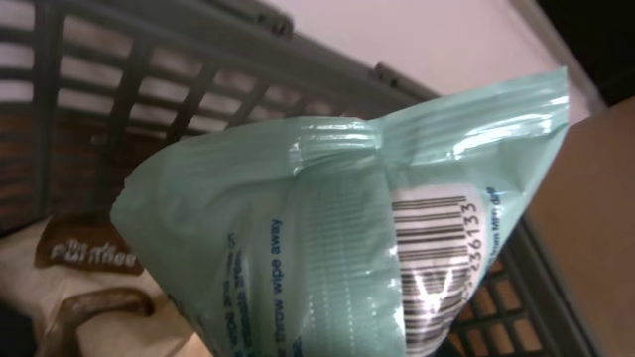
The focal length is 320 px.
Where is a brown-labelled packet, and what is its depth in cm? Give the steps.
Position in the image: (82, 244)
Edge pixels: (88, 270), (93, 212)
Apparent size = sqrt((93 - 88)**2 + (270 - 212)**2) = 58 px
Real size ~ 4.7 cm
Depth = focal length * real size / apparent size = 320 * 4.7 / 58 = 25.9 cm
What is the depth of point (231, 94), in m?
0.207
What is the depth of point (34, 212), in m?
0.229
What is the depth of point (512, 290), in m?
0.291
